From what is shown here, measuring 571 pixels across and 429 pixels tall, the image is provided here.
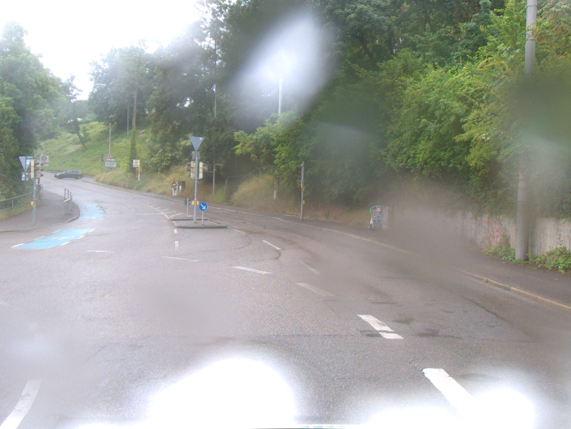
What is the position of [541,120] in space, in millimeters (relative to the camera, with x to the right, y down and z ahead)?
(6049, -2116, 13488)

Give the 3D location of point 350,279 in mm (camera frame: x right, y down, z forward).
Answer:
(1381, 1298, 12186)

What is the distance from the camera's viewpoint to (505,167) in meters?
16.4

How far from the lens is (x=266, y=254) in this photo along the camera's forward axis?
16818 millimetres

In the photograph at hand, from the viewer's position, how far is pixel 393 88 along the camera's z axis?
25771 mm

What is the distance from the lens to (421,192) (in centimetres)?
2300

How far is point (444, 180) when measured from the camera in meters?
20.7

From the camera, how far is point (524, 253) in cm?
1515

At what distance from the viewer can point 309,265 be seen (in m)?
14.6

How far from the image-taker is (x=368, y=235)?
23.6m

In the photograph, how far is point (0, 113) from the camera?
3285 cm

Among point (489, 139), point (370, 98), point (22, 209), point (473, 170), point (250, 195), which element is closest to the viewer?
point (489, 139)

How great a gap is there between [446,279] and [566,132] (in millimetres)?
3763

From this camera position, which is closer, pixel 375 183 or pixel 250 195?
pixel 375 183

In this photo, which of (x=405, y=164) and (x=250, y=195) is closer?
(x=405, y=164)

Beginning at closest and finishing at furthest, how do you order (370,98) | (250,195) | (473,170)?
(473,170) → (370,98) → (250,195)

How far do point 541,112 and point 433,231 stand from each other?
9.45m

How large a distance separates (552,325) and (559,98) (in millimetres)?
6023

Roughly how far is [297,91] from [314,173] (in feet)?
15.8

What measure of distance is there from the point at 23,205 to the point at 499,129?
95.4ft

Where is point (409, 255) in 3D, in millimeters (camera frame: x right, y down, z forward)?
(3675, 1162, 17069)

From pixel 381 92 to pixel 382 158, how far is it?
2950 mm

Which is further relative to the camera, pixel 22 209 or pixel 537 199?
pixel 22 209
